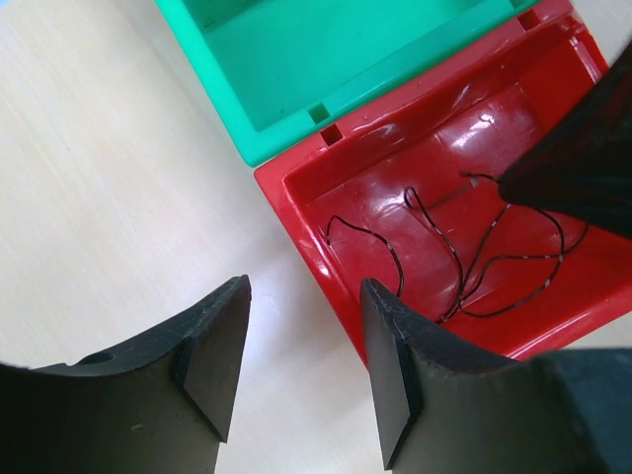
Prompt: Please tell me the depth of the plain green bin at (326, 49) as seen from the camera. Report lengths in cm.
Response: 22.7 centimetres from the camera.

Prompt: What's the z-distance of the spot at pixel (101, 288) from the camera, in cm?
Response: It's roughly 23.4 centimetres from the lens.

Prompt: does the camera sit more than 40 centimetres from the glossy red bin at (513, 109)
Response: no

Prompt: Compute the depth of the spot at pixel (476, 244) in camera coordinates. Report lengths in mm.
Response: The depth is 220 millimetres.

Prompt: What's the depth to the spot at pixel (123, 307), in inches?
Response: Close to 9.2 inches.

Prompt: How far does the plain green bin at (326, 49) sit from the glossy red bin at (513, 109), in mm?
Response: approx 114 millimetres

